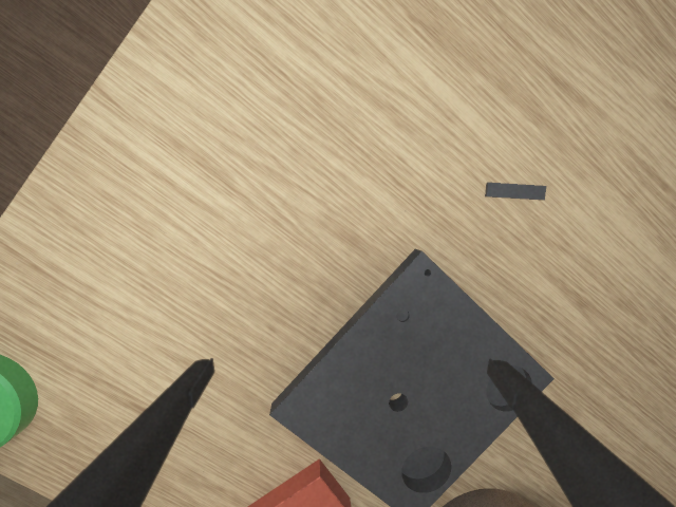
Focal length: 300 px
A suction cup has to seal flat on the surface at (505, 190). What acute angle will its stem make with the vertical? 0°
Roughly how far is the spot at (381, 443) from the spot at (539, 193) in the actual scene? 0.29 meters
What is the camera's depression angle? 81°
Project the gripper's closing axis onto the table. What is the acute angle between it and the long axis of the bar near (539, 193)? 3°
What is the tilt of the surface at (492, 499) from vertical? 20°
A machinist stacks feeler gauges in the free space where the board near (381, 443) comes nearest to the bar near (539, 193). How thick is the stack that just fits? 0.08 meters
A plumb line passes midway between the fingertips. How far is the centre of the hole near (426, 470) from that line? 0.23 meters
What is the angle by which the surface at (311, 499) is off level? 0°
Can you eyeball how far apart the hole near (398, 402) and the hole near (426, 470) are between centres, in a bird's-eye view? 0.08 meters
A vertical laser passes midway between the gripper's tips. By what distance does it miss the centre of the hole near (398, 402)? 0.15 meters
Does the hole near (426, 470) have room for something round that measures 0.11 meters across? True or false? False
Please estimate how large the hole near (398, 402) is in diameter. 0.02 meters
